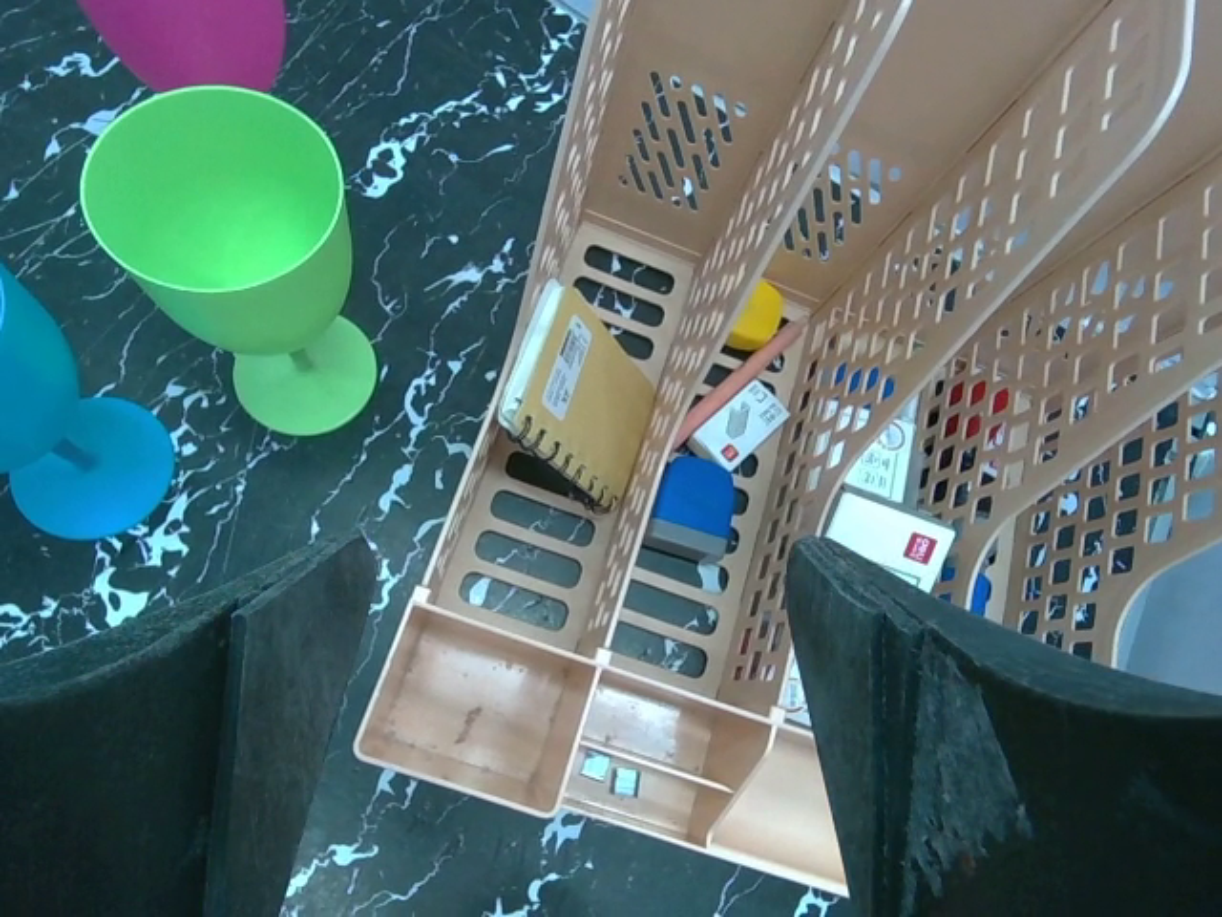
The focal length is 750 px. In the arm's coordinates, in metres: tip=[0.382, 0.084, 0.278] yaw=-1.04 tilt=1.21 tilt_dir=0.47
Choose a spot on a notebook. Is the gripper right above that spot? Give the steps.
Notebook: pixel (575, 405)
Spot straight below the gripper: (511, 642)
Error right in the picture ≈ 0.028 m
Error up in the picture ≈ 0.115 m
Picture right, in the arm's axes = (cos(yaw), sin(yaw)) = (cos(-1.04), sin(-1.04)) = (0.506, -0.862)
Picture up, in the arm's axes = (-sin(yaw), cos(yaw)) = (0.862, 0.506)
Move = error right * picture right + error up * picture up = 0.028 * (0.506, -0.862) + 0.115 * (0.862, 0.506) = (0.113, 0.034) m
Goal = tip + move = (0.382, 0.084) + (0.113, 0.034) = (0.495, 0.118) m
Length of the move = sqrt(0.113^2 + 0.034^2) = 0.118 m
Lined up (within 0.02 m)? 0.118 >= 0.02, so no
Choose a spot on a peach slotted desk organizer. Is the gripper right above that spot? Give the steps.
Peach slotted desk organizer: pixel (850, 220)
Spot straight below the gripper: (511, 642)
Error right in the picture ≈ 0.166 m
Error up in the picture ≈ 0.213 m
Picture right, in the arm's axes = (cos(yaw), sin(yaw)) = (cos(-1.04), sin(-1.04)) = (0.506, -0.862)
Picture up, in the arm's axes = (-sin(yaw), cos(yaw)) = (0.862, 0.506)
Move = error right * picture right + error up * picture up = 0.166 * (0.506, -0.862) + 0.213 * (0.862, 0.506) = (0.268, -0.035) m
Goal = tip + move = (0.382, 0.084) + (0.268, -0.035) = (0.650, 0.049) m
Length of the move = sqrt(0.268^2 + (-0.035)^2) = 0.270 m
Lined up (within 0.02 m)? 0.270 >= 0.02, so no
